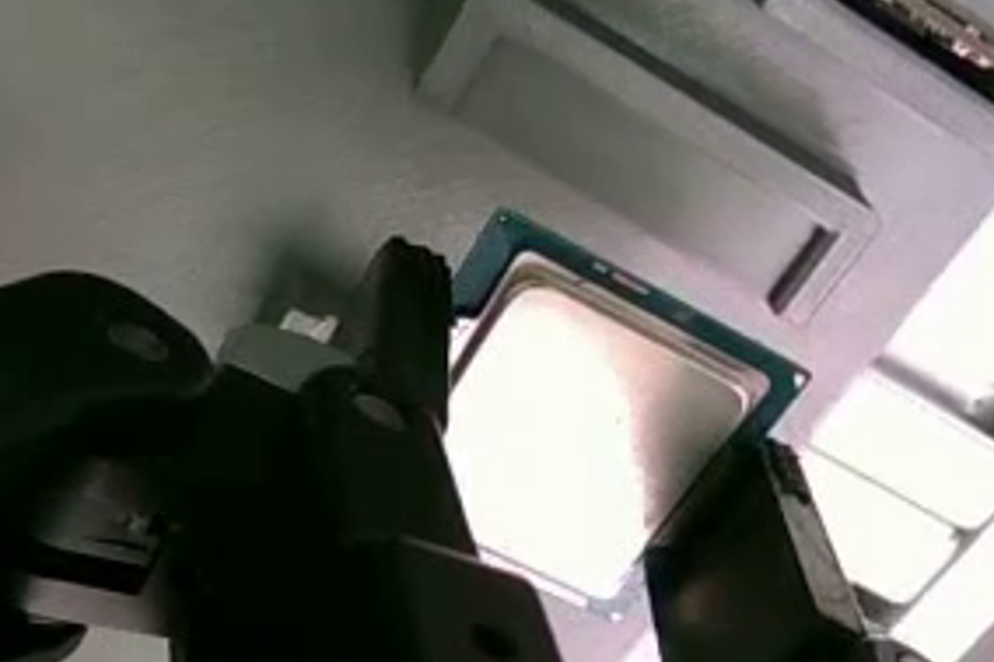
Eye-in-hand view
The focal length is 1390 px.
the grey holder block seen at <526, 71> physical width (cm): 1.7
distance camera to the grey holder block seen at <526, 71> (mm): 161
